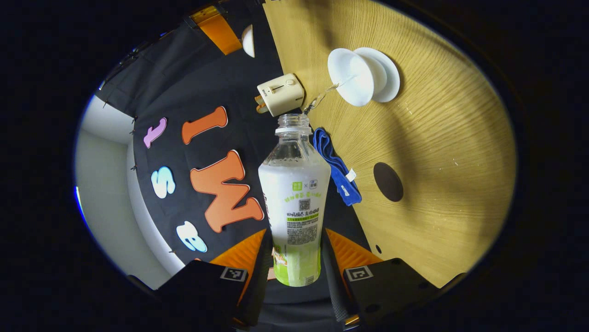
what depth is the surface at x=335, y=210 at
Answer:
I'd say 546 millimetres.
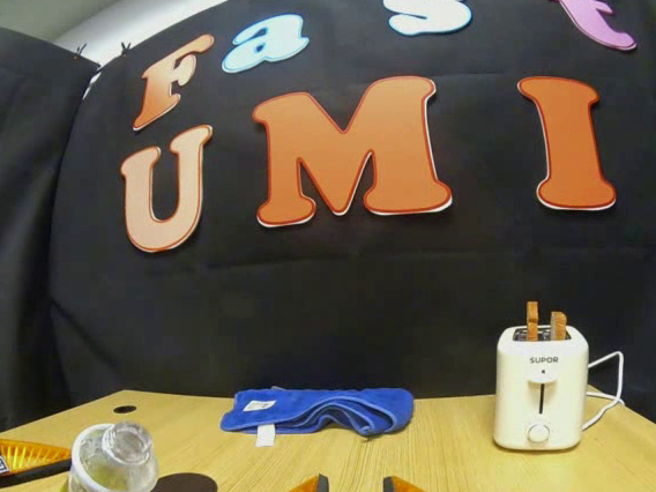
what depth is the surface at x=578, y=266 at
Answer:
I'd say 502 millimetres.
